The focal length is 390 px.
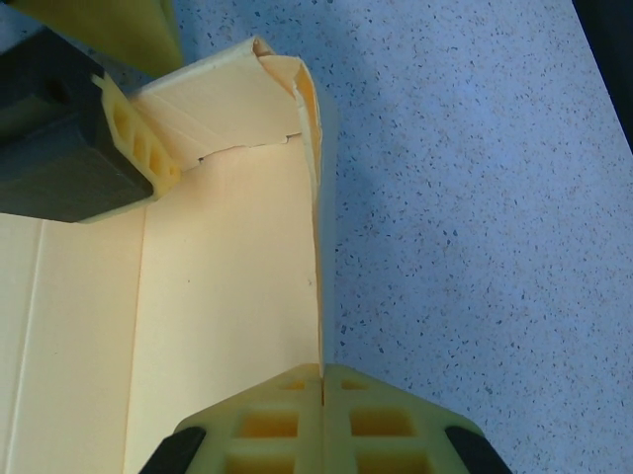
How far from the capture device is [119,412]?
0.159 m

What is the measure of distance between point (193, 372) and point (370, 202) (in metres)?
0.140

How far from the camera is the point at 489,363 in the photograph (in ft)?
0.863

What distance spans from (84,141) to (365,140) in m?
0.175

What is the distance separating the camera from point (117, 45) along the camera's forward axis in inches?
6.22

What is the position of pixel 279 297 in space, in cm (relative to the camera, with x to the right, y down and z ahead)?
(-1.4, 2.0, 13.7)

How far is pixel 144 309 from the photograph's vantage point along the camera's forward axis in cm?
16.2

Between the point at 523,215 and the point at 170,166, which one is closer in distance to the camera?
the point at 170,166

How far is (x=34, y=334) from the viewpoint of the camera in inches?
5.55

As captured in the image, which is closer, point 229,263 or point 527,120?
point 229,263

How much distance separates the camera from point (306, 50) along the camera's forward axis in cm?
22.9

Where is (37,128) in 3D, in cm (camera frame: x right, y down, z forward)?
(-6.8, -2.7, 9.3)

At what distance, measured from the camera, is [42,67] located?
87mm

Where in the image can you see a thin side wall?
(317,246)

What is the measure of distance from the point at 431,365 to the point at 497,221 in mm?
117

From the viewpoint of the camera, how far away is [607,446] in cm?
30.7

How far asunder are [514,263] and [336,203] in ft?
0.500

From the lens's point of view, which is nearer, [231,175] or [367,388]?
[367,388]
